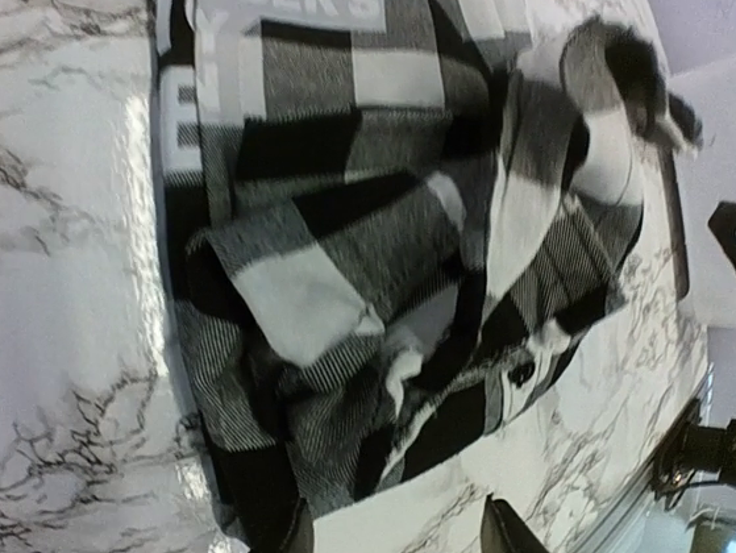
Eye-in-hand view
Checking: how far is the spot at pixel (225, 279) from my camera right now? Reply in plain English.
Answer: 0.116 m from the camera.
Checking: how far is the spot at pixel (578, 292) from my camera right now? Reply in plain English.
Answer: 0.142 m from the camera.
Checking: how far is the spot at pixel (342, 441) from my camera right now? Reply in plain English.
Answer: 0.109 m from the camera.
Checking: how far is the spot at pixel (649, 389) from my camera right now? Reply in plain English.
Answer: 0.379 m from the camera.
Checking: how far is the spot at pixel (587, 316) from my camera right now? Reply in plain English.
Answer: 0.141 m from the camera.
